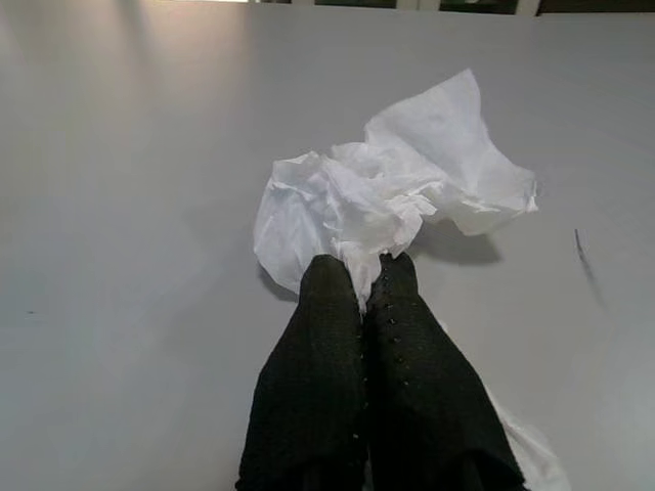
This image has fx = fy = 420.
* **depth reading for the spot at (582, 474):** 0.08 m
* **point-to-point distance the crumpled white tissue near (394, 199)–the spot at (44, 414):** 0.10 m
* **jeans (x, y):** jeans not visible
